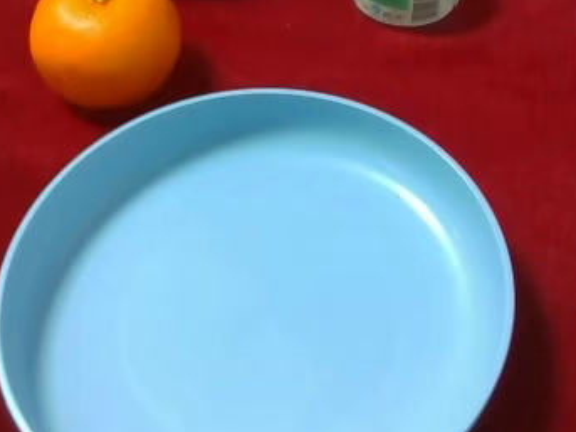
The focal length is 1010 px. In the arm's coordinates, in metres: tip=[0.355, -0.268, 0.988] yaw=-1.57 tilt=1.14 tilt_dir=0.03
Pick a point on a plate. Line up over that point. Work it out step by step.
Plate: pixel (274, 298)
Where the gripper would land: below the image
Error right in the image ≈ -0.033 m
Error up in the image ≈ 0.154 m
Image right, in the arm's axes = (cos(yaw), sin(yaw)) = (cos(-1.57), sin(-1.57)) = (0.001, -1.000)
Image up, in the arm's axes = (-sin(yaw), cos(yaw)) = (1.000, 0.001)
Move = error right × image right + error up × image up = -0.033 × (0.001, -1.000) + 0.154 × (1.000, 0.001) = (0.154, 0.033) m
New position = tip + move = (0.355, -0.268) + (0.154, 0.033) = (0.509, -0.235) m
Distance to move = √(0.154² + 0.033²) = 0.157 m
Already lined up (within 0.02 m)? 0.157 ≥ 0.02, so no
